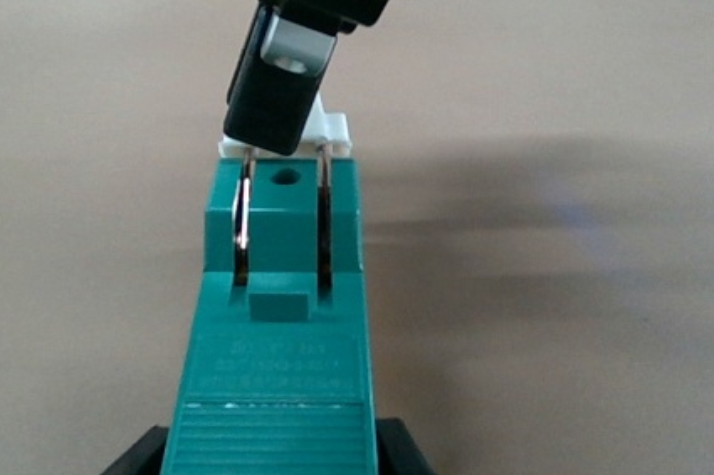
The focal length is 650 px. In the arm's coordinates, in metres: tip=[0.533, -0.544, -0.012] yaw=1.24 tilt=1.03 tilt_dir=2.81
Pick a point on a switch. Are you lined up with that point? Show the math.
Switch: at (271, 368)
Going straight down, the gripper lands at: (276, 451)
Offset right in the image ≈ 0.001 m
Offset up in the image ≈ -0.001 m
Image right, in the arm's axes = (cos(yaw), sin(yaw)) = (cos(1.24), sin(1.24)) = (0.325, 0.946)
Image up, in the arm's axes = (-sin(yaw), cos(yaw)) = (-0.946, 0.325)
Move = offset right × image right + offset up × image up = 0.001 × (0.325, 0.946) + (-0.001) × (-0.946, 0.325) = (0.001, 0.001) m
New position = tip + move = (0.533, -0.544) + (0.001, 0.001) = (0.534, -0.543) m
Length of the move = √(0.001² + 0.001²) = 0.001 m
Lined up (within 0.02 m)? 0.001 < 0.02, so yes
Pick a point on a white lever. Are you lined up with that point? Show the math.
White lever: at (338, 136)
Going straight down, the gripper lands at: (276, 451)
Offset right in the image ≈ 0.019 m
Offset up in the image ≈ 0.075 m
Image right, in the arm's axes = (cos(yaw), sin(yaw)) = (cos(1.24), sin(1.24)) = (0.325, 0.946)
Image up, in the arm's axes = (-sin(yaw), cos(yaw)) = (-0.946, 0.325)
Move = offset right × image right + offset up × image up = 0.019 × (0.325, 0.946) + 0.075 × (-0.946, 0.325) = (-0.065, 0.042) m
New position = tip + move = (0.533, -0.544) + (-0.065, 0.042) = (0.468, -0.502) m
Length of the move = √((-0.065)² + 0.042²) = 0.077 m
Lined up (within 0.02 m)? 0.077 ≥ 0.02, so no
